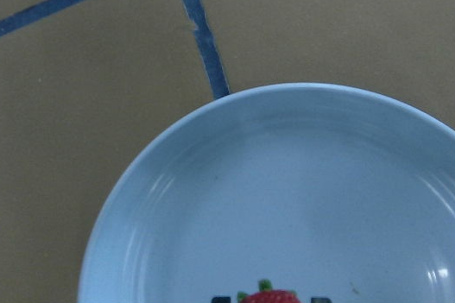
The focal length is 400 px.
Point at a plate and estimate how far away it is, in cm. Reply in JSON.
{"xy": [331, 192], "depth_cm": 18.8}
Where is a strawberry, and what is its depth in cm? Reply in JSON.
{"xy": [269, 300], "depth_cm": 14.2}
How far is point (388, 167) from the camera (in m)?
0.182
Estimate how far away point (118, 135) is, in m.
0.217
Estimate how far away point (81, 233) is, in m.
0.215
